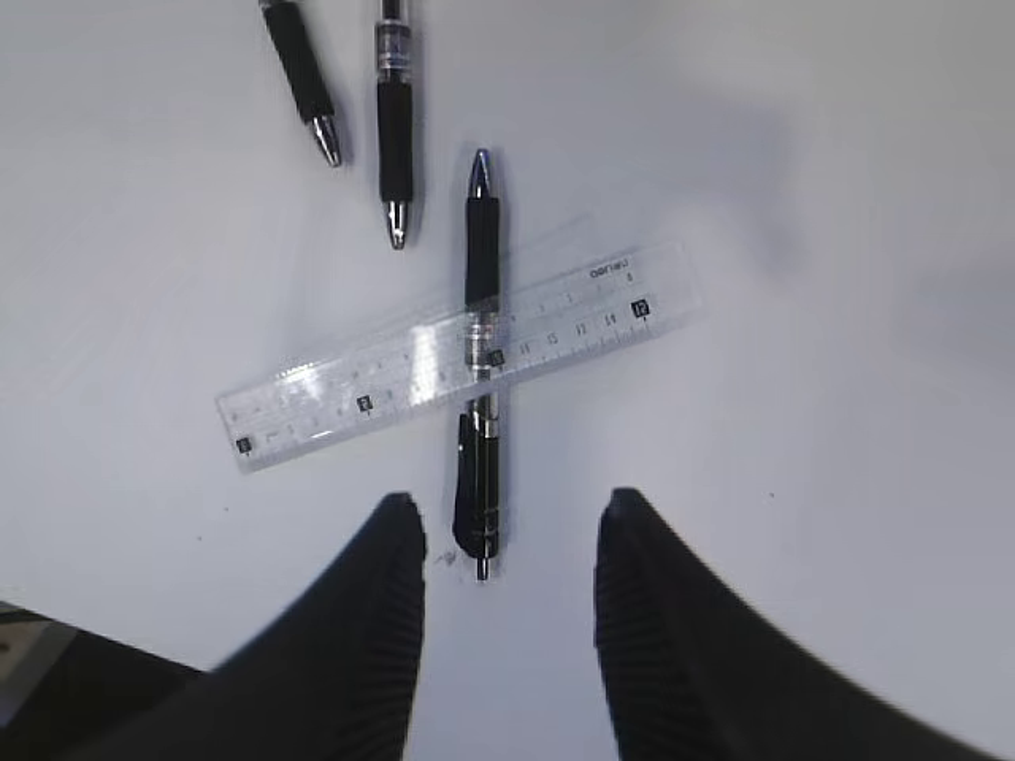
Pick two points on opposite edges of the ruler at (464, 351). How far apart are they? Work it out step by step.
Actual size ≈ 17.3 cm
Endpoints: (228, 430), (690, 277)
Size in pixels = sqrt((690 - 228)^2 + (430 - 277)^2) = 487 px
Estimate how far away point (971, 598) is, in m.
0.260
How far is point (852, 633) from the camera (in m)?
0.266
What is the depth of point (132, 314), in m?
0.286
